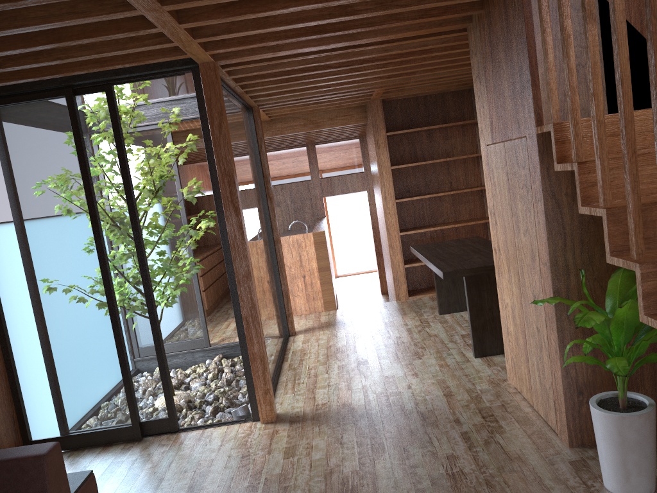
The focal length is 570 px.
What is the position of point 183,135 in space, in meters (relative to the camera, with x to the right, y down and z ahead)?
(-1.84, -1.35, 6.76)

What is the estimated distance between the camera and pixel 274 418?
3700 millimetres

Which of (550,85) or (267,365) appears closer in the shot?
(550,85)

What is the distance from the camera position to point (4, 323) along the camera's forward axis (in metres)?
3.63

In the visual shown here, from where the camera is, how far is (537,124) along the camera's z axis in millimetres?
2652

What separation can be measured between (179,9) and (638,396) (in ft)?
8.77

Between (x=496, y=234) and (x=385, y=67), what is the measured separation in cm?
174

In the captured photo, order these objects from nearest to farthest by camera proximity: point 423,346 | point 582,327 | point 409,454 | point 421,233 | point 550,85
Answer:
point 550,85, point 582,327, point 409,454, point 423,346, point 421,233

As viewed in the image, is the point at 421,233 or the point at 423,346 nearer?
the point at 423,346

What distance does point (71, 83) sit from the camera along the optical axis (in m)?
3.42

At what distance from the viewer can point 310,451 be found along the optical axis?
3220 millimetres

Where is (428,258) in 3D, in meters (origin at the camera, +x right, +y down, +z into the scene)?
(0.77, 0.07, 4.84)

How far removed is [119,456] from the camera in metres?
3.53

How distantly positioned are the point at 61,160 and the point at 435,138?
4403 millimetres

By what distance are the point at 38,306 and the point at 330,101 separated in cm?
356

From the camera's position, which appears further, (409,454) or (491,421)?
(491,421)

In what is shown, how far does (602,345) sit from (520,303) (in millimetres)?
847

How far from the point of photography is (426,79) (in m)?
5.50

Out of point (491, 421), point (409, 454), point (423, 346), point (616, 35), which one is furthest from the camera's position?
point (423, 346)

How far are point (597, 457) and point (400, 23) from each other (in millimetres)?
2470

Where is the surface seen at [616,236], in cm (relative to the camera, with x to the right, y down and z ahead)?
(103, -5, 210)

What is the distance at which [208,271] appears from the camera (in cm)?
772

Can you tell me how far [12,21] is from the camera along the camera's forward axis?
2.34 m
